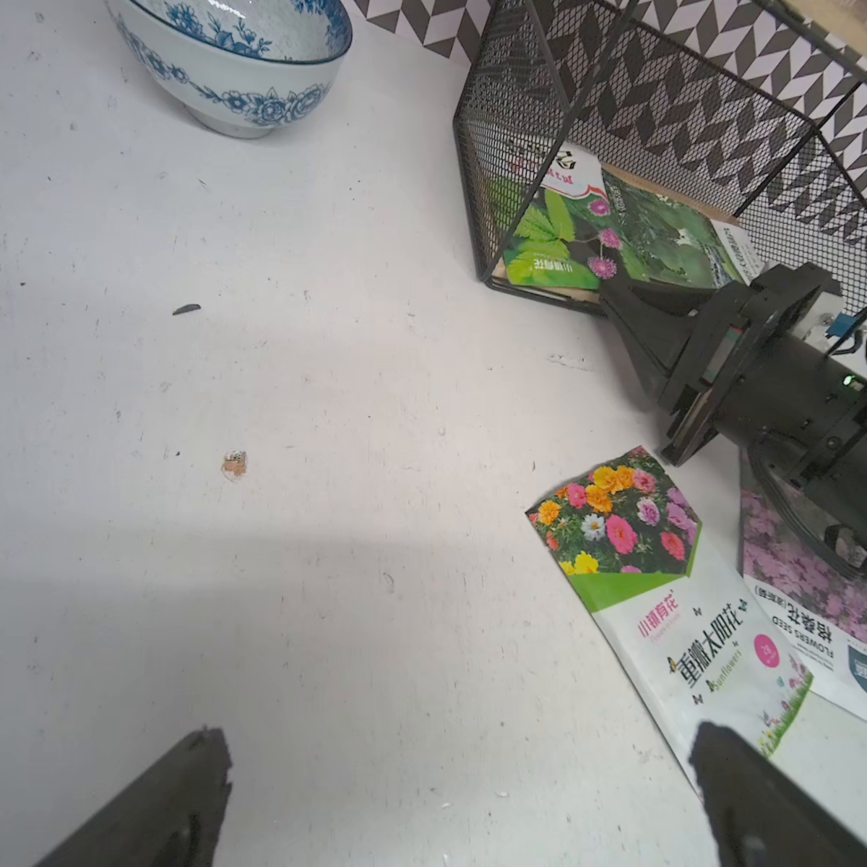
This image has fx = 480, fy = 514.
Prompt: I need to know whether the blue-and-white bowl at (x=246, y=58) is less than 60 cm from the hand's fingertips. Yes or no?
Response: Yes.

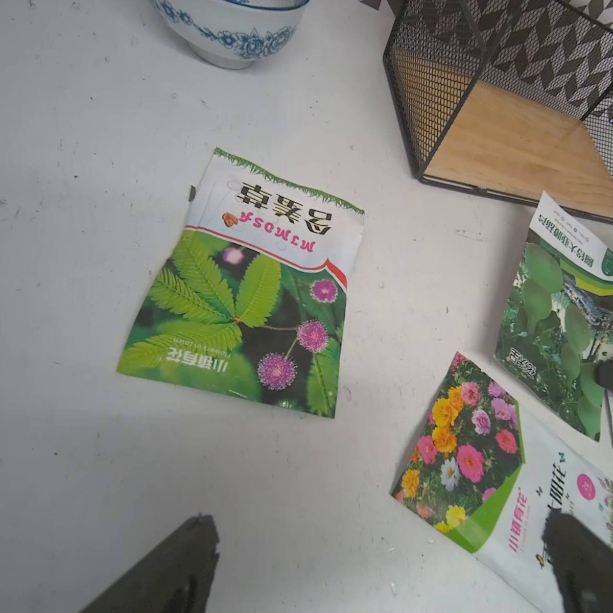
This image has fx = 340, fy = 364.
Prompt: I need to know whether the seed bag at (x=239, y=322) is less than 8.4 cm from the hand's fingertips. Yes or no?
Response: No.

